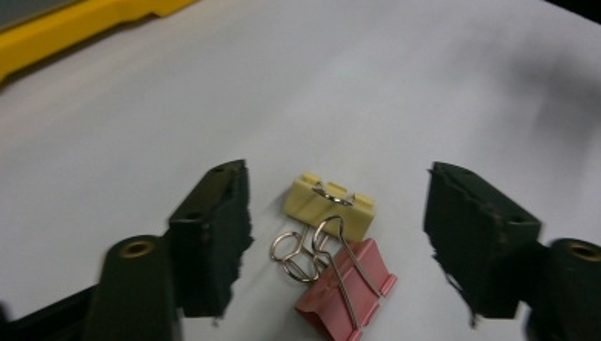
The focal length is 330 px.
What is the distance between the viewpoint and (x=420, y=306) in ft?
0.506

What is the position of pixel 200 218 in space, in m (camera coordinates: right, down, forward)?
(-0.021, 0.010, 0.069)

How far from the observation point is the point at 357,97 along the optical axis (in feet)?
0.758

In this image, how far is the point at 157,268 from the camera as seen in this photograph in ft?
0.207

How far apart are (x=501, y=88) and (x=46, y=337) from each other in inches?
12.17

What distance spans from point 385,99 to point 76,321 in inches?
8.48

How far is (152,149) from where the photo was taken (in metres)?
0.181

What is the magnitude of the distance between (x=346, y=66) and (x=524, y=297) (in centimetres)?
20.7

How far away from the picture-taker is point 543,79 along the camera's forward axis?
11.15 inches

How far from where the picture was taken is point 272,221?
167 millimetres

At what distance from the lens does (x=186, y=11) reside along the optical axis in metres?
0.258

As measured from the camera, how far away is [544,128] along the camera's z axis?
9.64 inches

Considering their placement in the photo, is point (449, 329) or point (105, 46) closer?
point (449, 329)

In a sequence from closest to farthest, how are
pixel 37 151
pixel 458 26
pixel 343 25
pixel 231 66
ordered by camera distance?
pixel 37 151 < pixel 231 66 < pixel 343 25 < pixel 458 26

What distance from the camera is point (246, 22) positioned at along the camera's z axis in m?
0.262

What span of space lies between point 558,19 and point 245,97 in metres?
0.363

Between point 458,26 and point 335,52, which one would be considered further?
point 458,26

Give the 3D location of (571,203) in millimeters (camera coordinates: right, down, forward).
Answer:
(172, 21, 207)

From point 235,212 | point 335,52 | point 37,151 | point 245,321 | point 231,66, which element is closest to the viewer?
point 235,212

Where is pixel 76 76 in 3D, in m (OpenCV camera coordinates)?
(-0.135, -0.057, 0.202)

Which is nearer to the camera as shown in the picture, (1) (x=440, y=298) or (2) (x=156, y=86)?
(1) (x=440, y=298)

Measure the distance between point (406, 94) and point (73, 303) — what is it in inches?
9.06

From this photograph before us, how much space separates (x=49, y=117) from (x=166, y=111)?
6.0cm
